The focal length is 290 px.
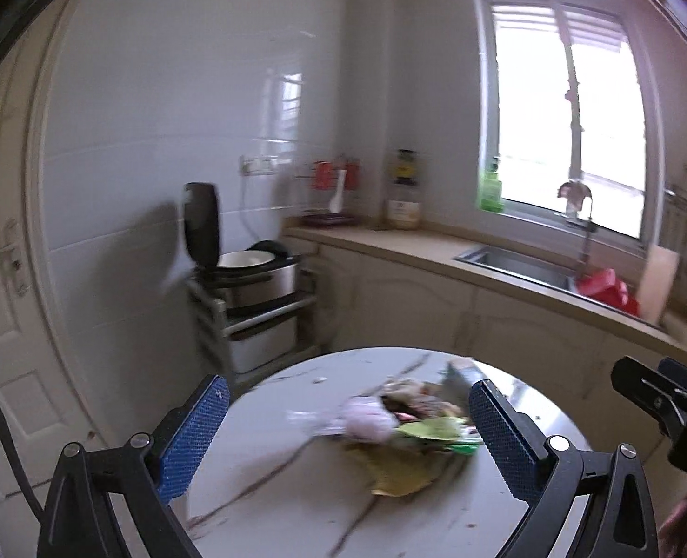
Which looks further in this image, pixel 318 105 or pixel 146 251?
pixel 318 105

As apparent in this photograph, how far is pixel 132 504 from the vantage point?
0.042m

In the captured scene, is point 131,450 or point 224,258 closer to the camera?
point 131,450

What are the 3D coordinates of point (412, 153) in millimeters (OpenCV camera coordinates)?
(376, -692, 1536)

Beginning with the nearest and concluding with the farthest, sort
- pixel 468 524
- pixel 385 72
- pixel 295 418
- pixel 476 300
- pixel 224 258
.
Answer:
pixel 468 524
pixel 295 418
pixel 476 300
pixel 224 258
pixel 385 72

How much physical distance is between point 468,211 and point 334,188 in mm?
706

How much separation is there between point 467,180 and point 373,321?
2.900 feet

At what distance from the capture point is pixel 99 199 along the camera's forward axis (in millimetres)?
829

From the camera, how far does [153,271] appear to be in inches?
42.10

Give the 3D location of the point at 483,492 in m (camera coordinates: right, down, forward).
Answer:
(0.173, 0.260, 0.274)

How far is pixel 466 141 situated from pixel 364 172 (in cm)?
58.6

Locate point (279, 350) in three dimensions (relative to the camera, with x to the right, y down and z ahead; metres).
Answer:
(-0.279, 0.309, 1.273)

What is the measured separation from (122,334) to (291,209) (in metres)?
1.017

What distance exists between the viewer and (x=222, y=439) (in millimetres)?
350

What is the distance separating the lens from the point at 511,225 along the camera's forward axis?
1338 millimetres

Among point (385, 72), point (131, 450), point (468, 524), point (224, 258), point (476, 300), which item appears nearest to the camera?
point (131, 450)

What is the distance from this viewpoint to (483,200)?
1.417m

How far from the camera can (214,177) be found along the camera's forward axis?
117.3 cm

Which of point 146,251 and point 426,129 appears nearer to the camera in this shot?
point 146,251

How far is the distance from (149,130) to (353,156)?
109.5 centimetres

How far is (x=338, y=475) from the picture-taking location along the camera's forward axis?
12.32 inches

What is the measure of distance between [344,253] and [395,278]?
0.864 feet

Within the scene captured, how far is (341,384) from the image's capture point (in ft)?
1.593
